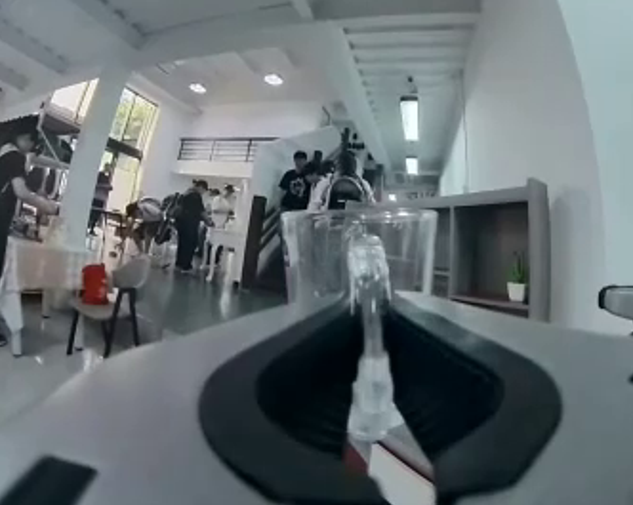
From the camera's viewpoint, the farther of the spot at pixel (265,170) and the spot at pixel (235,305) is the spot at pixel (265,170).
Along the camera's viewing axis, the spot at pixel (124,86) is 2.61 metres out.
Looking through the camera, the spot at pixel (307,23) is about 1.67 metres away.
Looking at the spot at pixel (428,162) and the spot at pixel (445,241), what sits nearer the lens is the spot at pixel (445,241).
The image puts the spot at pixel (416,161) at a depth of 4.01 metres.
